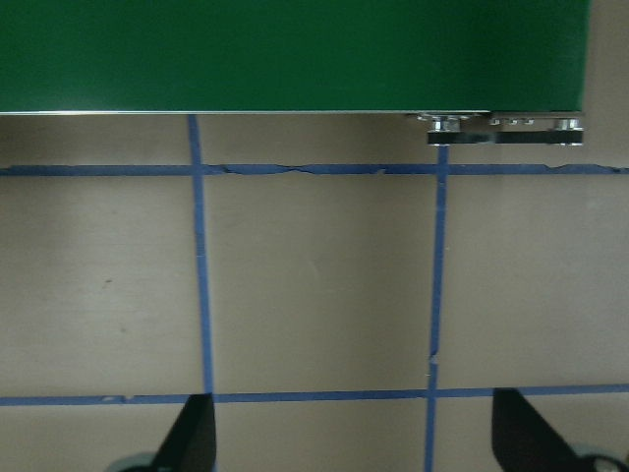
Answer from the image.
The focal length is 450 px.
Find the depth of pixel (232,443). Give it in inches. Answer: Close to 19.5 in.
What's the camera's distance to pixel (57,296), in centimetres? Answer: Depth: 45.6 cm.
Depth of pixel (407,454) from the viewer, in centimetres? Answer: 50.6 cm.
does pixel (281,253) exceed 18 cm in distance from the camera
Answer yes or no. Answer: Yes
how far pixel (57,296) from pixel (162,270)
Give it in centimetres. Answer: That's roughly 10.9 cm.
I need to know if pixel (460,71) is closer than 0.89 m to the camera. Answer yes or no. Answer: Yes
